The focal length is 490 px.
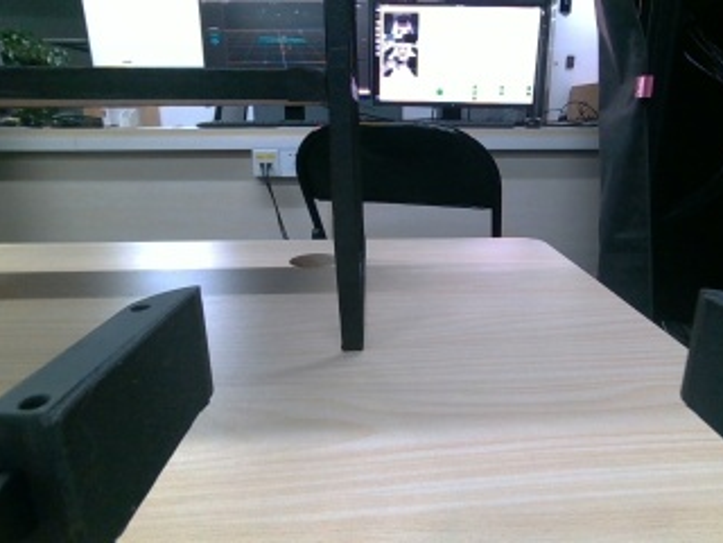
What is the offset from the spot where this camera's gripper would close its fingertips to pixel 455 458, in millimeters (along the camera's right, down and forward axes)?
(27, 83, 121)

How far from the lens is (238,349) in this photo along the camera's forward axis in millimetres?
354

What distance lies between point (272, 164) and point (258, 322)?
1255 mm

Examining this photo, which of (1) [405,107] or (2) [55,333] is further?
(1) [405,107]

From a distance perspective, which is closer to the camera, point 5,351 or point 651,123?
point 5,351

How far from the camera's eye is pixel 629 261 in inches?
49.04

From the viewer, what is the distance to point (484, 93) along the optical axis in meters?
1.76

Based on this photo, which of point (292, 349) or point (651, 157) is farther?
point (651, 157)

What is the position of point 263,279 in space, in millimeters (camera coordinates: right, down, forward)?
(-98, 8, 506)

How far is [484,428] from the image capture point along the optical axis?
0.25 m

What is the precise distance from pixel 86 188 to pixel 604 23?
5.183 ft

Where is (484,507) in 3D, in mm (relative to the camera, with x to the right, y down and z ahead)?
(51, 98, 201)

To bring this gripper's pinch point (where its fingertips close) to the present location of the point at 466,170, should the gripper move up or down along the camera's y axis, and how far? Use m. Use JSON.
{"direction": "up", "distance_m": 0.201}

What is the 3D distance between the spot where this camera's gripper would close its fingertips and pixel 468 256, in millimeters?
468

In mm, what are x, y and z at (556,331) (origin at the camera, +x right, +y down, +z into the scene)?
(147, 45, 360)

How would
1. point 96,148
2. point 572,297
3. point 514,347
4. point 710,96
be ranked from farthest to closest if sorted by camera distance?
1. point 96,148
2. point 710,96
3. point 572,297
4. point 514,347

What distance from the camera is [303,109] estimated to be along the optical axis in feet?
6.31

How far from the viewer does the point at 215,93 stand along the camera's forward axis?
0.30 metres

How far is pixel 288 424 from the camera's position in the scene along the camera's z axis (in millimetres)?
263

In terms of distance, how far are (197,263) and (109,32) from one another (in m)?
3.50

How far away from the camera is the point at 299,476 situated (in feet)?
0.74

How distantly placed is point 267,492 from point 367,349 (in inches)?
5.67

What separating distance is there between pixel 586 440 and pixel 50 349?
1.163ft

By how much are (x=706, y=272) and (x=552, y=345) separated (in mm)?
1122

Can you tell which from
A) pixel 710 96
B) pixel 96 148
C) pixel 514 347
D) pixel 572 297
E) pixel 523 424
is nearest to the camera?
pixel 523 424

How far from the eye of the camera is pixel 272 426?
26.3 cm

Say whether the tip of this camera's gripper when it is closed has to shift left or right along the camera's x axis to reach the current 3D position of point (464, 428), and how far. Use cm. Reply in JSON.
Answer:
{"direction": "right", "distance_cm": 3.6}
